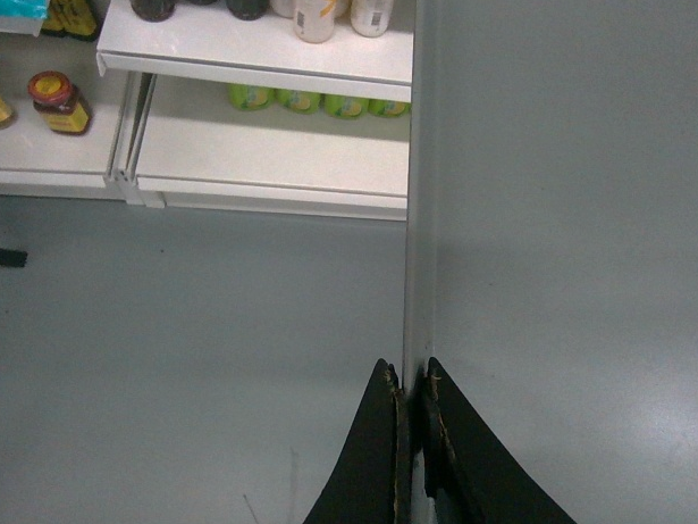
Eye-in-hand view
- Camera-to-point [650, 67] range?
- 13 cm.
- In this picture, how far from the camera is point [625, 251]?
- 11 cm.
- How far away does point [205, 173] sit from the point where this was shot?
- 91 cm.
